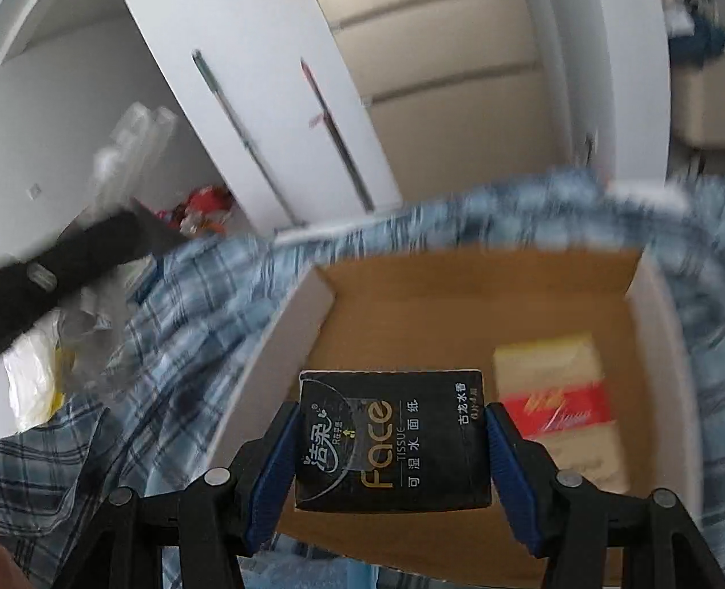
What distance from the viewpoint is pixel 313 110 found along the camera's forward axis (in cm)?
139.4

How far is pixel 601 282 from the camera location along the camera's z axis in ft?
0.62

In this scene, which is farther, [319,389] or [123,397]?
[123,397]

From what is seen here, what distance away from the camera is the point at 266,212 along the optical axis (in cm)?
182.9

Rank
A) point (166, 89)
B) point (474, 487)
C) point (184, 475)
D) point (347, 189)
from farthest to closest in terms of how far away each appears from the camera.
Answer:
point (166, 89)
point (347, 189)
point (184, 475)
point (474, 487)

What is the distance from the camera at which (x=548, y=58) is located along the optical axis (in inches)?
41.43

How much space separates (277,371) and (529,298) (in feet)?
0.58

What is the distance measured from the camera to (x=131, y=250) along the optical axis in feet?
0.31

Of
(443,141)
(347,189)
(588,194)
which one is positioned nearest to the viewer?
(588,194)

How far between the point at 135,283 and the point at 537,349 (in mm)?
530

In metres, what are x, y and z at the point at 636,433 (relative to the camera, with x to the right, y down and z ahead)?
(0.142, 0.071, 0.131)

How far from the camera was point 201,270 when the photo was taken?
394 millimetres

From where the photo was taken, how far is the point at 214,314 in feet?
1.12

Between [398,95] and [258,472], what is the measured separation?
3.287ft

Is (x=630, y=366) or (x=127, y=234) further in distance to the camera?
(x=630, y=366)

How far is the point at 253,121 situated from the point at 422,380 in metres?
1.67

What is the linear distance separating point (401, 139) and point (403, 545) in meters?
1.01

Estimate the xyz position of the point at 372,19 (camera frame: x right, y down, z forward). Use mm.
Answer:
(10, -720, 713)

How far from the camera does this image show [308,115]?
1.41 meters

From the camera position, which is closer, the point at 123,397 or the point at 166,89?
the point at 123,397

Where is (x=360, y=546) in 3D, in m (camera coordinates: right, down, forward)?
(-0.003, 0.128, 0.146)

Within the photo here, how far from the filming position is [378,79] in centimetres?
84.0

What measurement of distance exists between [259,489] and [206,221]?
2.85m
